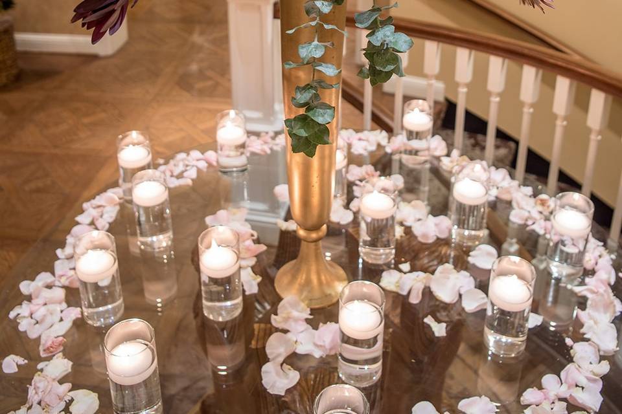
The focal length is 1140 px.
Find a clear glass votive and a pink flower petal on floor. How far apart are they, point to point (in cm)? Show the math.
Clear glass votive: at (360, 333), depth ≈ 194.0 cm
Pink flower petal on floor: at (278, 377), depth ≈ 196.2 cm
Offset in the image plane ≈ 16.0 cm
Depth offset = 196.2 − 194.0 = 2.2 cm
Total distance = √(offset in the image plane² + depth offset²) = √(16.0² + 2.2²) = 16.2 cm
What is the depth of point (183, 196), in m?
2.52
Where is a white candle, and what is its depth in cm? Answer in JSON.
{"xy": [130, 363], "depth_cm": 186.7}
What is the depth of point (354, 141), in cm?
272.0
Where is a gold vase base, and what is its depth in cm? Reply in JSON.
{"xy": [311, 277], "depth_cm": 216.2}
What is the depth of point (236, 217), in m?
2.42
